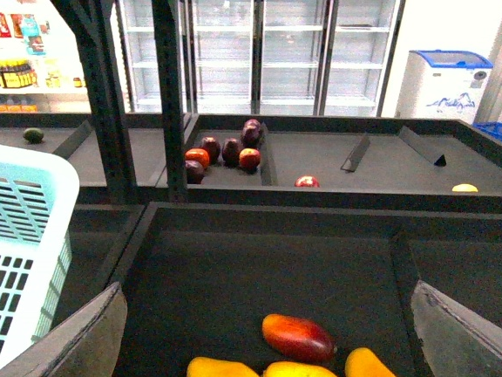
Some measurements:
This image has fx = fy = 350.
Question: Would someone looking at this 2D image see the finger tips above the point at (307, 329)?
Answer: Yes

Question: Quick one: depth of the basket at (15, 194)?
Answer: 0.361m

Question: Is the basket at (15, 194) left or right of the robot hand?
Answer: Left

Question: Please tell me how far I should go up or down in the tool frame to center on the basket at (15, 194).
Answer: Down by 0.093m

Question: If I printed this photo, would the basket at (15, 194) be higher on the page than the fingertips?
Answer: Yes

